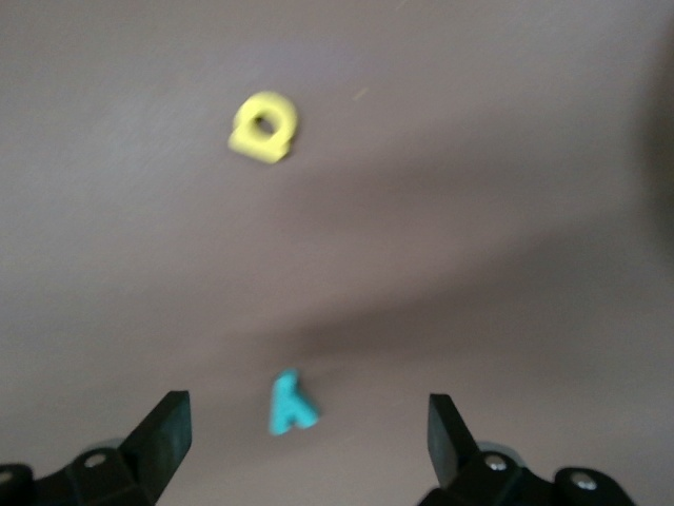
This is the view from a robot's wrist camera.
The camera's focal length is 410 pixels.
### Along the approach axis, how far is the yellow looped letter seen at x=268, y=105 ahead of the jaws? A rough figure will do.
Roughly 0.03 m.

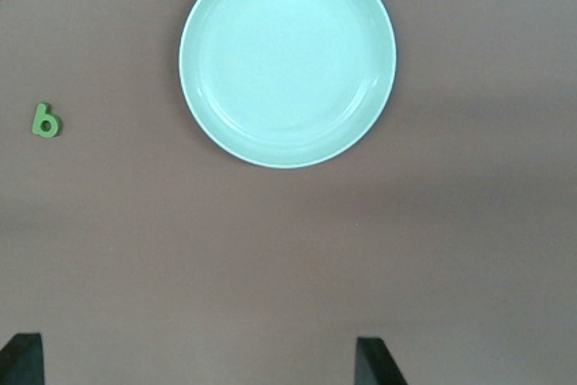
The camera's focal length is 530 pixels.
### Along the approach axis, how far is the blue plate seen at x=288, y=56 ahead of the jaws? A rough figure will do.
Roughly 0.36 m.

